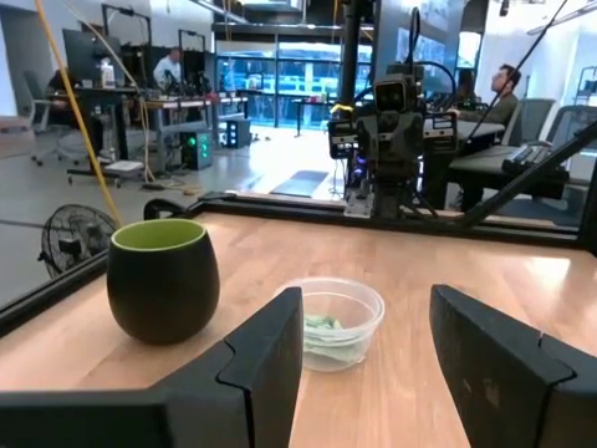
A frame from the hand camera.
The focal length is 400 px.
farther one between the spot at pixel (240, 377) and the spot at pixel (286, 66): the spot at pixel (286, 66)
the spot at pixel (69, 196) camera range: 4.022 meters
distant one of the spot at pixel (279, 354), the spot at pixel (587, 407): the spot at pixel (279, 354)
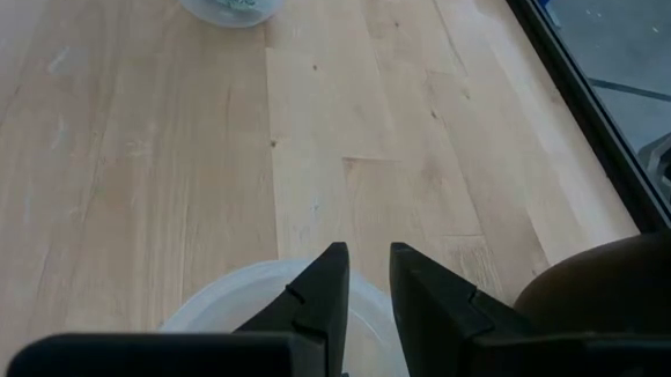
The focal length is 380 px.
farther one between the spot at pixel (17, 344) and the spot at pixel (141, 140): the spot at pixel (141, 140)
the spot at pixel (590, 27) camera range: 2.725 meters
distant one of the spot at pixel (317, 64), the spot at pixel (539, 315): the spot at pixel (317, 64)
